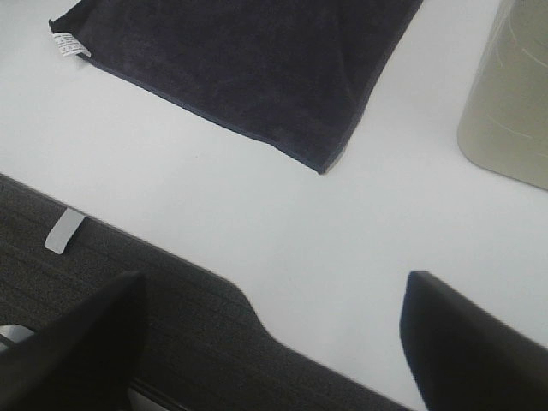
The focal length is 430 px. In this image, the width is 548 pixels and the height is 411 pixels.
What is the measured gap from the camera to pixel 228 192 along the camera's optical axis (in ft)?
1.231

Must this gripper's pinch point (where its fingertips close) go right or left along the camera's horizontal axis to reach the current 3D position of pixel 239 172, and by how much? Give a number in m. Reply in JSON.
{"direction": "left", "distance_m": 0.032}

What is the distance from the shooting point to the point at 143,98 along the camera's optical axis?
1.386 feet

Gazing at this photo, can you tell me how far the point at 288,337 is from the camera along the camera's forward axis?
322mm

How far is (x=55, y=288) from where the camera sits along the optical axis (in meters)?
0.718

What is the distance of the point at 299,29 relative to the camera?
0.449 meters

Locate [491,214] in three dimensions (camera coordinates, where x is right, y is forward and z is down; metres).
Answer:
(0.178, 0.354, 0.020)

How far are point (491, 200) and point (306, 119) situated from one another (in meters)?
0.173

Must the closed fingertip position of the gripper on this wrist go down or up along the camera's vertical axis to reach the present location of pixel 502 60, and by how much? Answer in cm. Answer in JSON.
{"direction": "up", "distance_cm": 11.5}

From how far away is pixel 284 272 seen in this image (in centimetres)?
34.3

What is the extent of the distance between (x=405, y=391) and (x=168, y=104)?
12.54 inches

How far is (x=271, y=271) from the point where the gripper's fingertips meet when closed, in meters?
0.226

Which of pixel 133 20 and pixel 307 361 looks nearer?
pixel 307 361

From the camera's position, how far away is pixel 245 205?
1.212ft

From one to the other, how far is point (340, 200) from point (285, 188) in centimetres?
4.8

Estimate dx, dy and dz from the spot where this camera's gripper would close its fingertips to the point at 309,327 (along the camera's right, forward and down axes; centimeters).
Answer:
(2.6, 20.4, 7.2)

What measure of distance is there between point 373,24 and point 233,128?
0.188 m

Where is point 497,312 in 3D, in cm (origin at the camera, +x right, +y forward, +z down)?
(16.6, 32.2, 9.0)

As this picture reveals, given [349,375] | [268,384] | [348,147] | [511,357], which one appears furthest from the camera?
[268,384]

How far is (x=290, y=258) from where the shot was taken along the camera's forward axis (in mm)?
348

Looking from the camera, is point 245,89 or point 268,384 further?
point 268,384

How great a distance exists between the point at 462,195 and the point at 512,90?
10.6cm

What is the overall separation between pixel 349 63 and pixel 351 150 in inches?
3.88

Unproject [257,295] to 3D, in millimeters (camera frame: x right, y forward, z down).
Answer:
(-13, 336, 83)

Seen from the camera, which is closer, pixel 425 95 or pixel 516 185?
pixel 516 185

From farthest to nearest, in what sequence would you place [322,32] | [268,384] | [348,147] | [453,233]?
[268,384]
[322,32]
[348,147]
[453,233]

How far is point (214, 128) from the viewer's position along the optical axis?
0.404 metres
